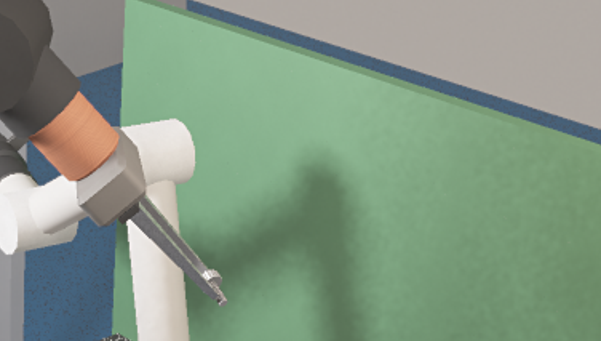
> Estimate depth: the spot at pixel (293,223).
1.54 metres
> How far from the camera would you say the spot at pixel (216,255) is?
1.64 metres
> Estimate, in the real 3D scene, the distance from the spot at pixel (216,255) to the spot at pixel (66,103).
0.65 metres
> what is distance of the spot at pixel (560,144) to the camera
1.28 metres
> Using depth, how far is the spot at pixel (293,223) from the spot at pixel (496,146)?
0.30 metres
